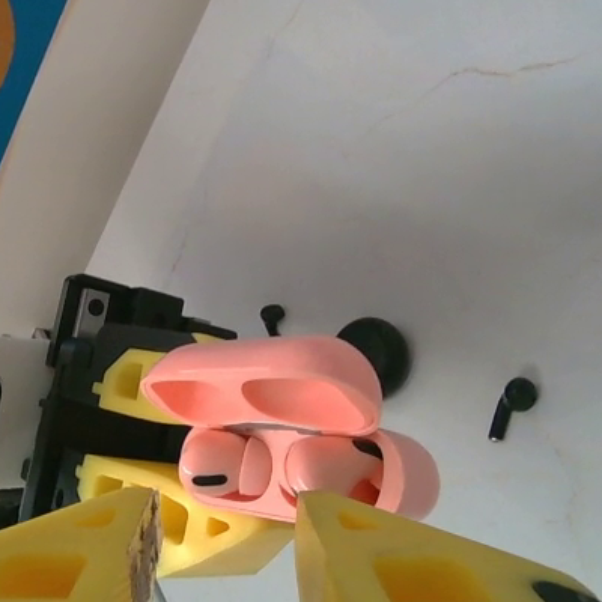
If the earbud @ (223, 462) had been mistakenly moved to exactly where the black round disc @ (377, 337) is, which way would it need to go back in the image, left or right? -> Left.
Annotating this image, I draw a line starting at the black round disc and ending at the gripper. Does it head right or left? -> Left.
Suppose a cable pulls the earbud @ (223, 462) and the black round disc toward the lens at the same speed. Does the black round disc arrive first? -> No.
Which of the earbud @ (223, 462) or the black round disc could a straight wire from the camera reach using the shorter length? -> The earbud.
